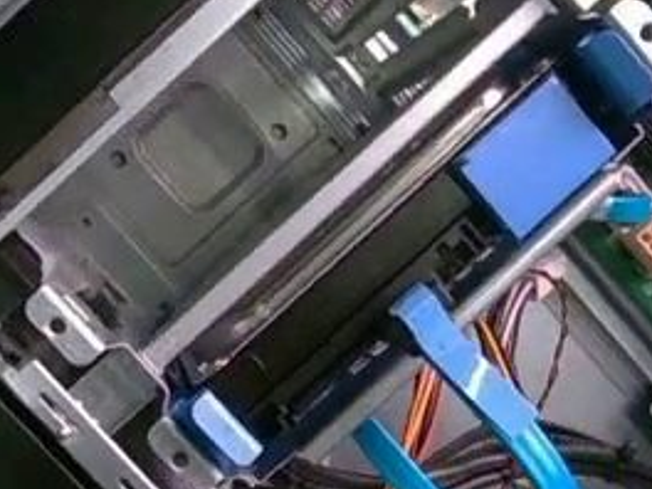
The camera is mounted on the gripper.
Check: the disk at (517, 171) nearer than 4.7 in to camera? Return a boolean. false
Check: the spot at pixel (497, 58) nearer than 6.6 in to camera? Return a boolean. false
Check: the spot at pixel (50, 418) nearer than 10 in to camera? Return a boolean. true
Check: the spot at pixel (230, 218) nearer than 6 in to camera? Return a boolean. false
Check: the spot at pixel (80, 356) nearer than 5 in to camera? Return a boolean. false
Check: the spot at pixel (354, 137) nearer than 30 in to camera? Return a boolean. true
